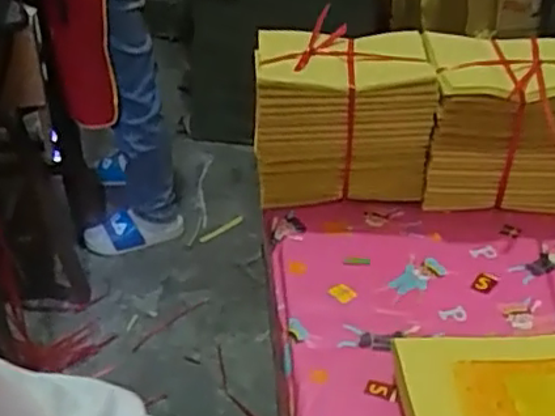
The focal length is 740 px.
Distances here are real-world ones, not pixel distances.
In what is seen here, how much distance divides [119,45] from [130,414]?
1.354 m

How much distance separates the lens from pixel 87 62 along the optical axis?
1.668 metres

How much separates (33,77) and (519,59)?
1006mm

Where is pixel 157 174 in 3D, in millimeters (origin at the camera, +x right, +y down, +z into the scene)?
(-273, -77, 1728)

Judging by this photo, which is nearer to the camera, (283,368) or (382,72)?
(283,368)

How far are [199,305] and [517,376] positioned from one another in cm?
122.2

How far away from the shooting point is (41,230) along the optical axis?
1.853m

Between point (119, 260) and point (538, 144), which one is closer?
point (538, 144)

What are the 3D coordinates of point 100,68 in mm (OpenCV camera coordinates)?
(-382, -302, 1637)

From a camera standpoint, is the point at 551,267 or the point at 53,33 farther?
the point at 53,33

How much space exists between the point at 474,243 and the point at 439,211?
0.188 ft

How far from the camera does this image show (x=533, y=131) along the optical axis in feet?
2.161

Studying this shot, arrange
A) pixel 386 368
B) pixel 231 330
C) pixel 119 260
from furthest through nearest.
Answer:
pixel 119 260
pixel 231 330
pixel 386 368

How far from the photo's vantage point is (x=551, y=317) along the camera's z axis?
23.37 inches

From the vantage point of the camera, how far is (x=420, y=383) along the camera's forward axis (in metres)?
0.501

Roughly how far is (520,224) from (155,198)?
1.197m

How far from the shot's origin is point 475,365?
0.520 metres

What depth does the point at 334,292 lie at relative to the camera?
0.620m

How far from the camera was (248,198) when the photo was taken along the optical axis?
1950 mm

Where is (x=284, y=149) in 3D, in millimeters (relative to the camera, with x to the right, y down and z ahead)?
(7, -54, 691)

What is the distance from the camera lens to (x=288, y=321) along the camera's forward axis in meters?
0.603

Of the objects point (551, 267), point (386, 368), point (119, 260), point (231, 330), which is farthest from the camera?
point (119, 260)

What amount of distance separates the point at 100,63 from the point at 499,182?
3.793ft
